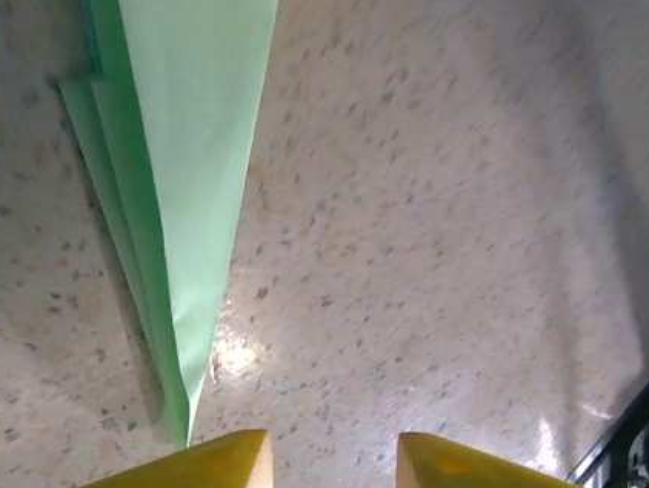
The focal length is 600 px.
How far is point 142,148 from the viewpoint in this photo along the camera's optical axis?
13.6cm

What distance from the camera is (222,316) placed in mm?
160

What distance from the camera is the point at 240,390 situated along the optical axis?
0.552 ft

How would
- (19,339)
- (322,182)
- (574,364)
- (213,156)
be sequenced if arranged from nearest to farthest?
(19,339) → (213,156) → (322,182) → (574,364)

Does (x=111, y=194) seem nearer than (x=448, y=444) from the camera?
No

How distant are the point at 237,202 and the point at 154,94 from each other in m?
0.04

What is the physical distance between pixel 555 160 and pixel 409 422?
0.13 metres

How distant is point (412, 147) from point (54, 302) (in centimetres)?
11.8

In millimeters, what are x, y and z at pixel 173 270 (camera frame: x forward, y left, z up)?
(142, 36, -6)

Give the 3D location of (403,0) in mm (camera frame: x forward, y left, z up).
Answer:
(182, -24, 74)

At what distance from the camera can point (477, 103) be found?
0.704 ft

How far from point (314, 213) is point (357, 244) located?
21 millimetres

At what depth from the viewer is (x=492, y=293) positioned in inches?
9.56

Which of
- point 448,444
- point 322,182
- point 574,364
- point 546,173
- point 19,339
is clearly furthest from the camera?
point 574,364

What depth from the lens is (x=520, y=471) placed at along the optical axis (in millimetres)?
76

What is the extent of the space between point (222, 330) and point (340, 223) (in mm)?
48

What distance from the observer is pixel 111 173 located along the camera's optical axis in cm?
13.3

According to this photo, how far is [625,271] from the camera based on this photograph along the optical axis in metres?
0.33

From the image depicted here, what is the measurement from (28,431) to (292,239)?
3.19 inches

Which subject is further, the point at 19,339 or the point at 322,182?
the point at 322,182

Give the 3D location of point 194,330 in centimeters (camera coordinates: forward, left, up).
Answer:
(15.3, 3.3, -2.2)

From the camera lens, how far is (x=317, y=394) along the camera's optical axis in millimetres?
189

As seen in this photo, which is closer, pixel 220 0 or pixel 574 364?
pixel 220 0
